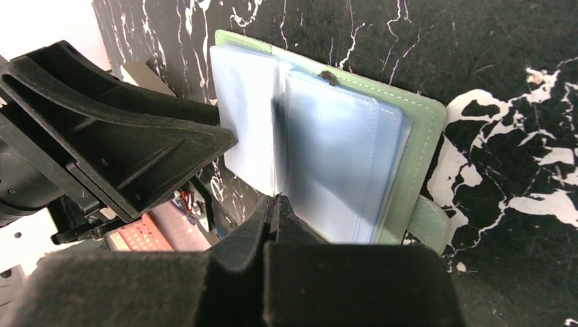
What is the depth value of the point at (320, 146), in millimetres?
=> 152
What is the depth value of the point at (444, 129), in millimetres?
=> 109
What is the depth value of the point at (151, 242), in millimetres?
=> 752
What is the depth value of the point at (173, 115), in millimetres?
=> 225
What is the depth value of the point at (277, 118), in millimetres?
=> 168
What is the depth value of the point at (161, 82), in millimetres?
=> 332
